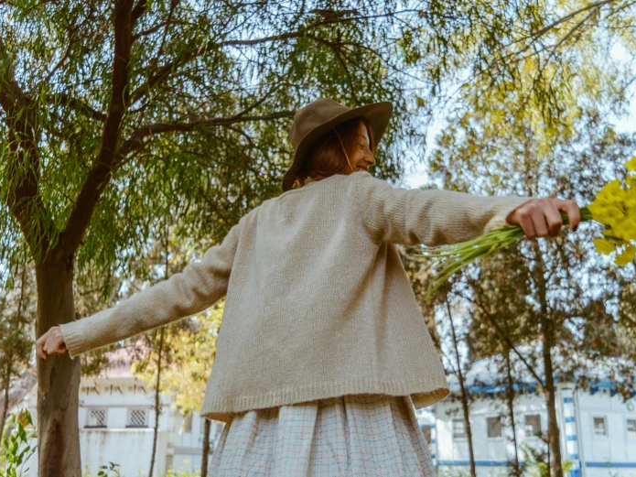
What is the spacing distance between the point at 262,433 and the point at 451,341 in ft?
24.3

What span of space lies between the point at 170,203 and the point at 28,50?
1.24 meters

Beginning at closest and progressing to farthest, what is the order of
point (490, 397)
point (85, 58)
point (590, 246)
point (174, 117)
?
point (85, 58) < point (174, 117) < point (590, 246) < point (490, 397)

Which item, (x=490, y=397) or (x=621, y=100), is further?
(x=490, y=397)

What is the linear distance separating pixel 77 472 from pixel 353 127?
3099 millimetres

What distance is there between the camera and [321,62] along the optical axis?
4348mm

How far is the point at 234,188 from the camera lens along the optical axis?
512 cm

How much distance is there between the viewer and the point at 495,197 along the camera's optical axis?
146cm

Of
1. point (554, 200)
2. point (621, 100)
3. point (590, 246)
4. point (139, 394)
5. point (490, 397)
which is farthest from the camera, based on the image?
point (139, 394)

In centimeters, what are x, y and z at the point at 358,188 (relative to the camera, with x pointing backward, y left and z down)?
(-178, -10, -13)

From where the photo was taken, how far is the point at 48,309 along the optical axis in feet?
13.7

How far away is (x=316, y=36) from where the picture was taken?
448cm

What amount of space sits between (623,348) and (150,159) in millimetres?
6547

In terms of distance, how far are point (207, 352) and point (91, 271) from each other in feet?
17.6

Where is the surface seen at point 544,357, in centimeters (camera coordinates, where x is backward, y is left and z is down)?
(-816, -264, 138)

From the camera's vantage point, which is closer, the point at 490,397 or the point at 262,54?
the point at 262,54

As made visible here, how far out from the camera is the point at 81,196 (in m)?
4.05

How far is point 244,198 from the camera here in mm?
5195

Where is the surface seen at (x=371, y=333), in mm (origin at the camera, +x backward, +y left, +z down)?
(-1651, -125, 223)

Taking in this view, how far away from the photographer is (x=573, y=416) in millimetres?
14064

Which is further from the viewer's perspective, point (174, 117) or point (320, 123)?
point (174, 117)

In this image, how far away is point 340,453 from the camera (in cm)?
153

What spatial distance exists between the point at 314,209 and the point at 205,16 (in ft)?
7.48
